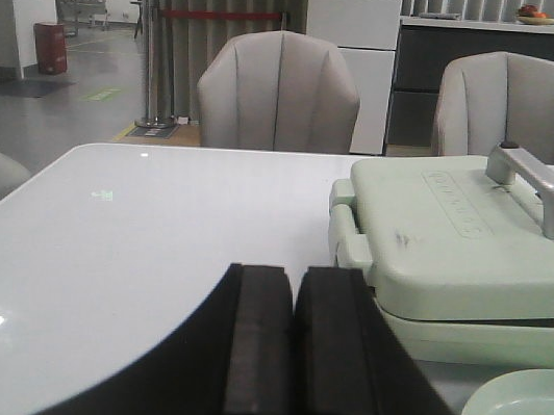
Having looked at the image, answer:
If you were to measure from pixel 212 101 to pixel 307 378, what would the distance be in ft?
4.79

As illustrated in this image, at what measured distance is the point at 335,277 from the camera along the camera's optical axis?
4.31 inches

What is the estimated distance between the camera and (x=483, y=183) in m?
0.47

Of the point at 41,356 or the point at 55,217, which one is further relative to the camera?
the point at 55,217

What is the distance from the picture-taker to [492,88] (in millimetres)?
1331

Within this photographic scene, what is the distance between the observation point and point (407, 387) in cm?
7.7

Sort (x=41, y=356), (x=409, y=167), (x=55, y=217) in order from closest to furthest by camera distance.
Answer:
(x=41, y=356)
(x=409, y=167)
(x=55, y=217)

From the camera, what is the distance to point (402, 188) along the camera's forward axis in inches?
18.69

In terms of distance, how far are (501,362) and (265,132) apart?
1292 millimetres

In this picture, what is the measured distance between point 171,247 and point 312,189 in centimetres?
26.2

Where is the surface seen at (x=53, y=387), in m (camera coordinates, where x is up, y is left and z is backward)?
(-0.127, 0.158, -0.377)

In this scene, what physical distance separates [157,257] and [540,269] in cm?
37.1

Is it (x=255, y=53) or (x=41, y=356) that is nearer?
(x=41, y=356)

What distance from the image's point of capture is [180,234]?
1.991 feet

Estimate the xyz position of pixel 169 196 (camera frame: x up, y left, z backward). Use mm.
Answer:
(16, 149, -716)

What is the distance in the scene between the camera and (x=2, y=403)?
36.2 cm

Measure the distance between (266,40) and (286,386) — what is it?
155.1cm

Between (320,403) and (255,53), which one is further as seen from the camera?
(255,53)

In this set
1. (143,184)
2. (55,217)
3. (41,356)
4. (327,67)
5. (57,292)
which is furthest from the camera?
(327,67)

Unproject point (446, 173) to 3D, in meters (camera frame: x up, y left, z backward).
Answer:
(0.034, -0.169, -0.503)

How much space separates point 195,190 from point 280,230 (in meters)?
0.17

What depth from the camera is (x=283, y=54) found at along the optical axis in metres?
1.55

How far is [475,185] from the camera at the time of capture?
1.549 ft
